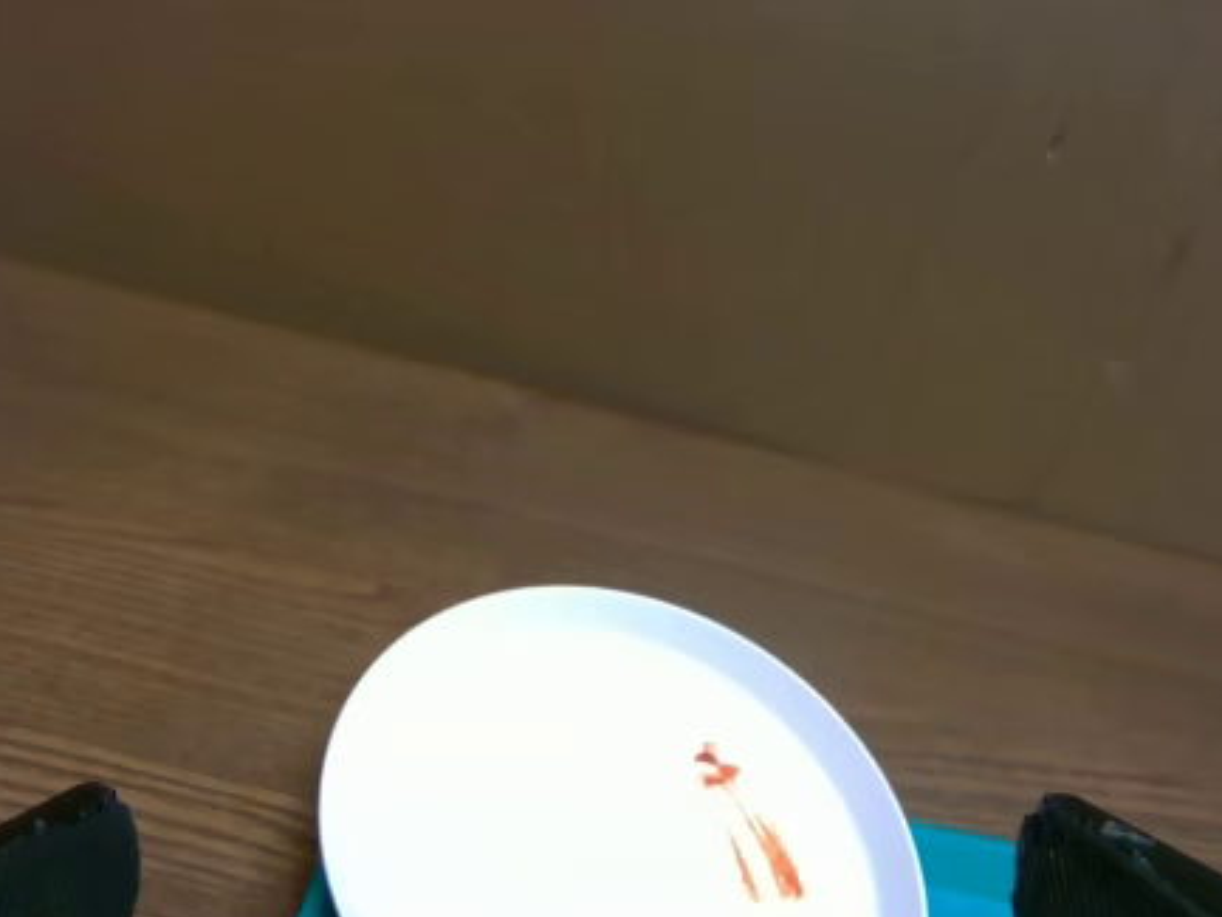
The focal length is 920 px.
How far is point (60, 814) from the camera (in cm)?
8.4
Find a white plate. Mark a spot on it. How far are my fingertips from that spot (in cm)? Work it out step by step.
Where the fingertips would meet: at (566, 835), depth ≈ 9.5 cm
White plate: at (557, 884), depth ≈ 27.7 cm
Forward = object depth - fingertip depth = 27.7 - 9.5 = 18.2 cm
Right of the fingertips ≈ -0.5 cm
Down from the fingertips ≈ 8.0 cm
Total distance = √(forward² + right² + down²) = √(18.2² + (-0.5)² + 8.0²) = 19.9 cm
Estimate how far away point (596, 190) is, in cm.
56.6
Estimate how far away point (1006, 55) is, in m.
0.498
